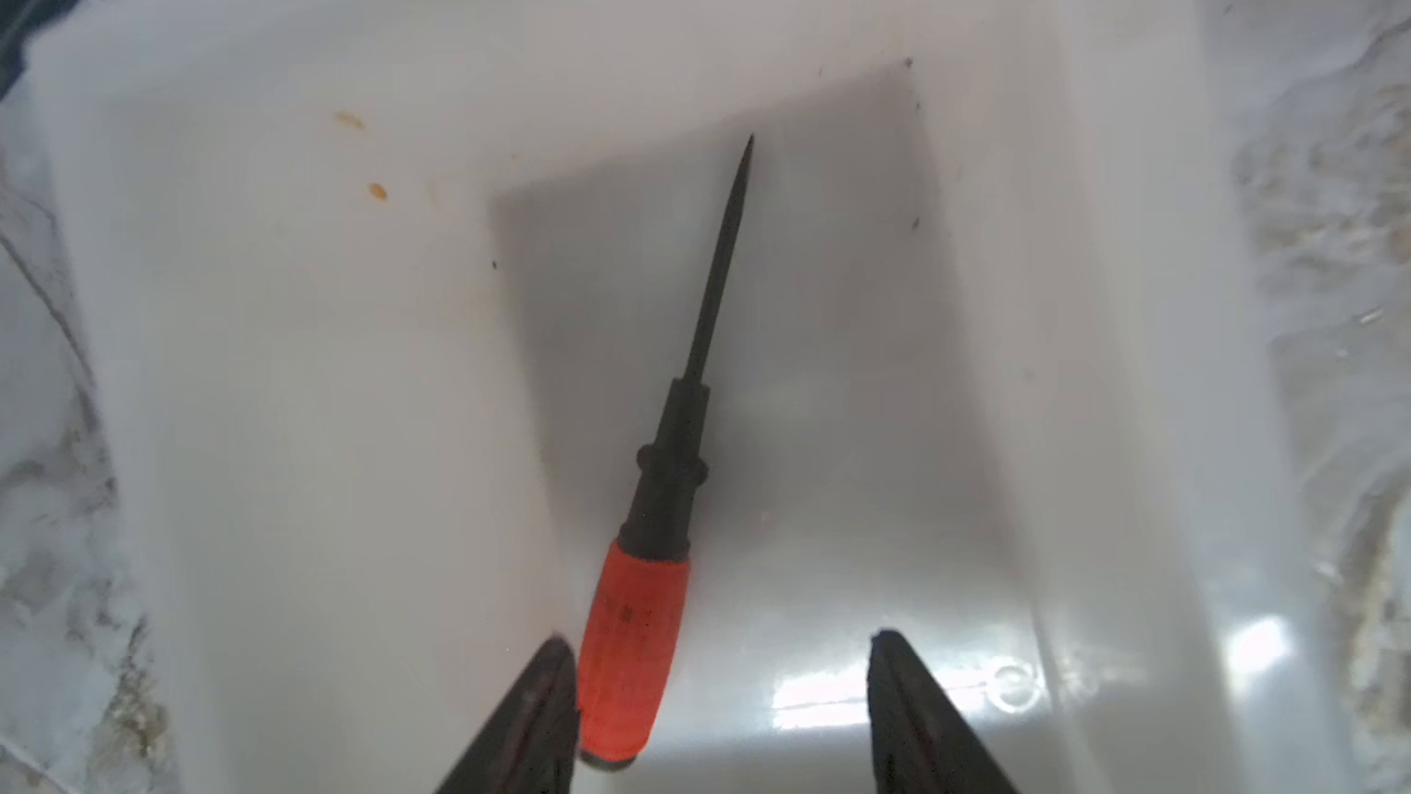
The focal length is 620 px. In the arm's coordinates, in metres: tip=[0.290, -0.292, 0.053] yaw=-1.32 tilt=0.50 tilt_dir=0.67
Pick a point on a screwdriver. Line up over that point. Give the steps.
Screwdriver: pixel (642, 588)
Where the gripper would land: (758, 564)
Gap right in the picture ≈ -0.021 m
Gap up in the picture ≈ 0.000 m
Picture right, in the arm's axes = (cos(yaw), sin(yaw)) = (cos(-1.32), sin(-1.32)) = (0.248, -0.969)
Picture up, in the arm's axes = (-sin(yaw), cos(yaw)) = (0.969, 0.248)
Move = gap right × picture right + gap up × picture up = -0.021 × (0.248, -0.969) + 0.000 × (0.969, 0.248) = (-0.005, 0.020) m
Goal = tip + move = (0.290, -0.292) + (-0.005, 0.020) = (0.285, -0.272) m
Length of the move = √((-0.005)² + 0.020²) = 0.021 m
Lined up to begin with (within 0.02 m)? 0.021 ≥ 0.02, so no
